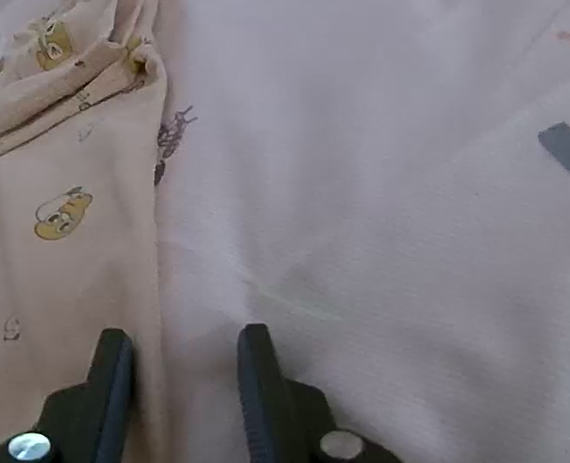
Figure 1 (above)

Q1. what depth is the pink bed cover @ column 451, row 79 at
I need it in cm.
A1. 12.6

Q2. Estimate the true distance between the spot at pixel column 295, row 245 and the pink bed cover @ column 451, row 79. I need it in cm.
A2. 5.7

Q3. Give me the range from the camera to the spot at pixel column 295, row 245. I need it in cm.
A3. 11.6

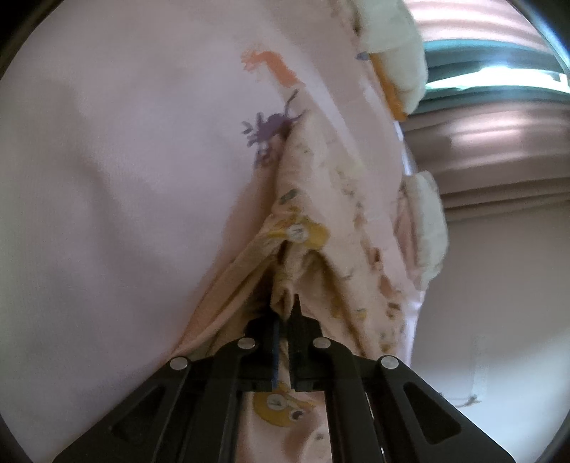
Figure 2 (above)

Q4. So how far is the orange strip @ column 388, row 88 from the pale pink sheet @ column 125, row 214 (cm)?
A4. 55.7

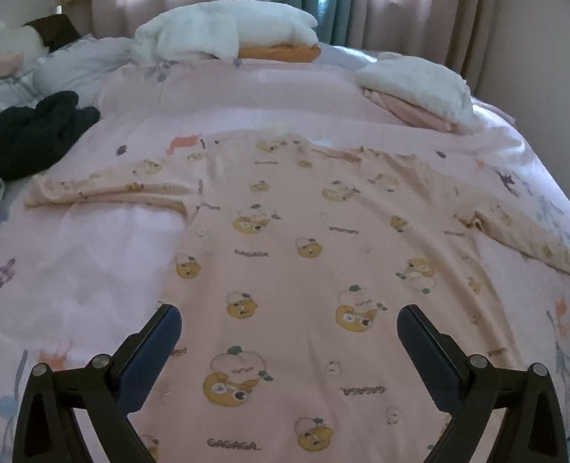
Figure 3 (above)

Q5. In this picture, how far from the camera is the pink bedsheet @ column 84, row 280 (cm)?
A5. 19.1

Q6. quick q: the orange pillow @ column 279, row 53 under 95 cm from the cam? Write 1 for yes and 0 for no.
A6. 1

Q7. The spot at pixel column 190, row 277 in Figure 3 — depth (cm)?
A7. 20.4

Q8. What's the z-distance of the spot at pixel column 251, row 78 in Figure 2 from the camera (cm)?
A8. 12.5

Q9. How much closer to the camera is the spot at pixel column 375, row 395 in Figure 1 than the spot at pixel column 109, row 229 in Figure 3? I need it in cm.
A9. 15.0

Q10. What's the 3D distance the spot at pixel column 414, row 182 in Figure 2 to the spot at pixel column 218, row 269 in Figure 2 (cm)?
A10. 48.8

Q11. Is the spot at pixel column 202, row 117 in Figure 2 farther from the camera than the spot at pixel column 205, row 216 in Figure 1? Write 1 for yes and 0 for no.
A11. 0

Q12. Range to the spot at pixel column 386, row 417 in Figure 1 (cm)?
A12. 8.3

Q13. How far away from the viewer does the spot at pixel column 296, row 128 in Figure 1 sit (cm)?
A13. 14.1

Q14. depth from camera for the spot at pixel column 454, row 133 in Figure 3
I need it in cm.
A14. 44.3

